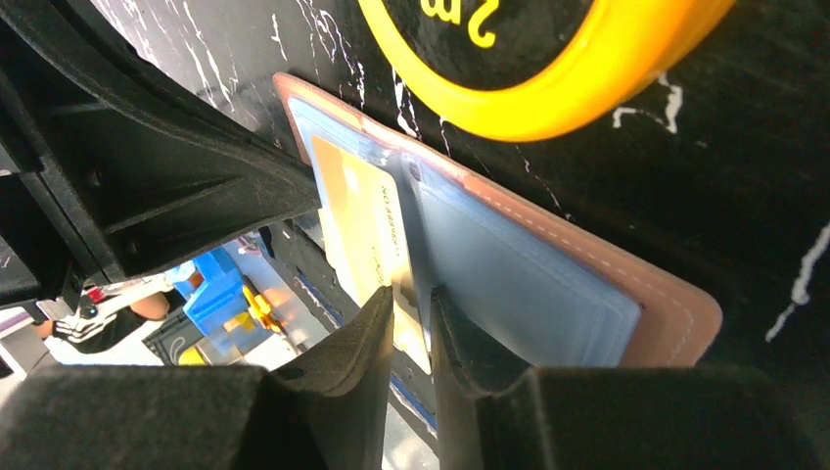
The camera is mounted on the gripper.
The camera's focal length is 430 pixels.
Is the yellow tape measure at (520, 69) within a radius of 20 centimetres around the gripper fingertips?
Yep
